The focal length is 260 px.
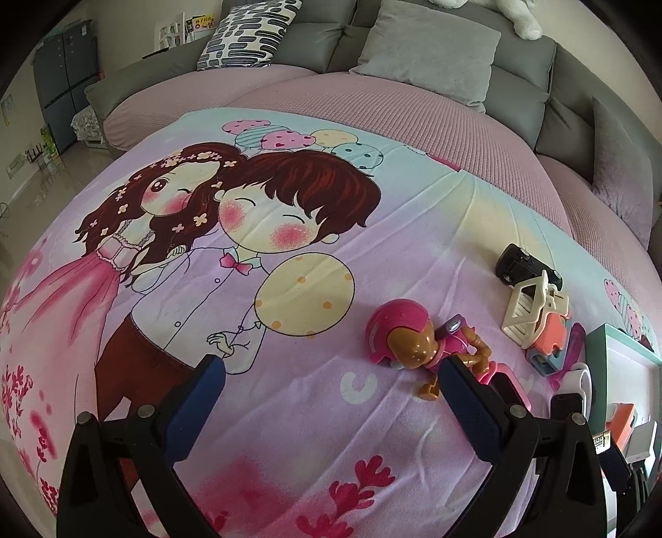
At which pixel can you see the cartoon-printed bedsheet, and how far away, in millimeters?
(290, 232), 189 millimeters

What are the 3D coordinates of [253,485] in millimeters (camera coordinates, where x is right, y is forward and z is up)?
(-40, 99, -106)

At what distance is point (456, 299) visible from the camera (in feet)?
0.554

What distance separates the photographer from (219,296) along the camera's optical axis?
6.30 inches

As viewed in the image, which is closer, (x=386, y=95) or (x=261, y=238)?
(x=261, y=238)

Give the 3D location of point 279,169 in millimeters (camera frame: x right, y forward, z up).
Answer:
(-49, 226, 113)

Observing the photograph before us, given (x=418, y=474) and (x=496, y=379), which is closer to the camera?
(x=418, y=474)

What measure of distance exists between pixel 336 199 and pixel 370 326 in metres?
0.121

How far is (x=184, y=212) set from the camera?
7.59 inches

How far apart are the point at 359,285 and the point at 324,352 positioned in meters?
0.051

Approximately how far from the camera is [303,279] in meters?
0.170

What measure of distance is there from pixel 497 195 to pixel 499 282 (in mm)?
147

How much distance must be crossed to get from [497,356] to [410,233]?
119 mm

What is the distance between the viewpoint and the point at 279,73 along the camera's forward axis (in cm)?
57.0

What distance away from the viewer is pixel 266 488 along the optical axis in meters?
0.099

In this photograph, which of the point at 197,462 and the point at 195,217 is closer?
the point at 197,462

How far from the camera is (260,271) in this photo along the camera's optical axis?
173mm

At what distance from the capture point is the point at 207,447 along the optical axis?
0.351 ft
